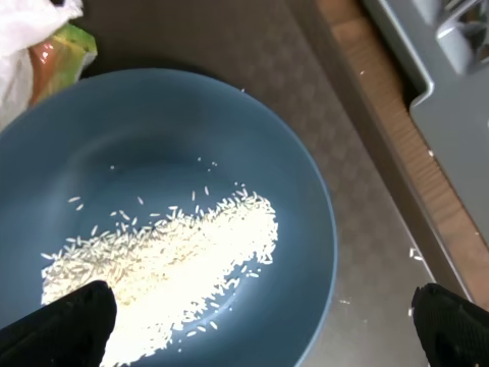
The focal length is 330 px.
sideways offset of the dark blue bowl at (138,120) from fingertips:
left by 8 cm
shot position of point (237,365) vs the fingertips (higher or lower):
lower
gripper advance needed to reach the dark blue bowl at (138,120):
14 cm
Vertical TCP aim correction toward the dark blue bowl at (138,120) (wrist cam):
up
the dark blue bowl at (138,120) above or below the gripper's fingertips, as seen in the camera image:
above
